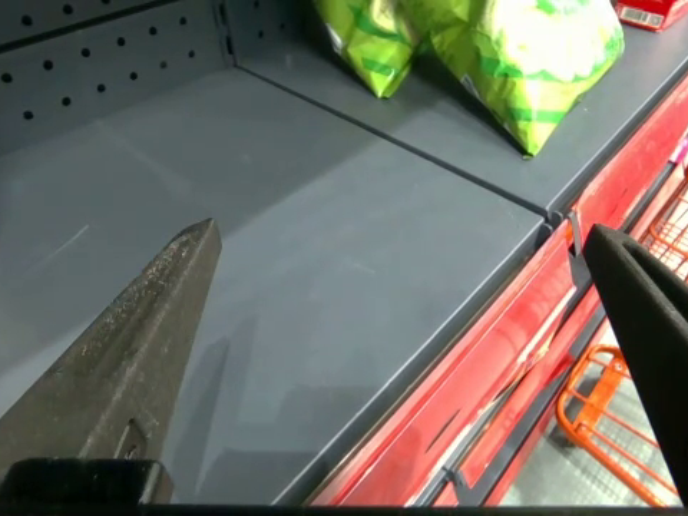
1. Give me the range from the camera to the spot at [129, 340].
~0.083 metres
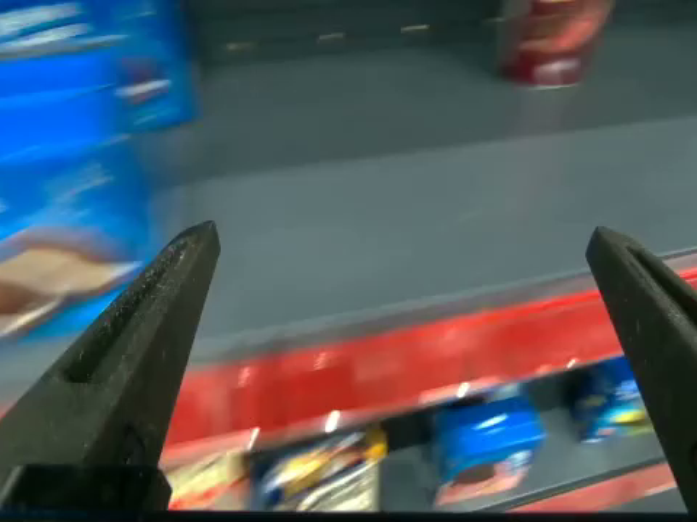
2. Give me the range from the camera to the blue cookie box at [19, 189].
~0.169 metres
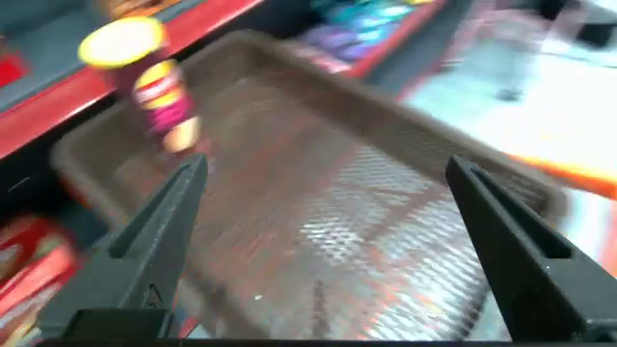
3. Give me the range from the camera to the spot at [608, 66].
~1.883 metres
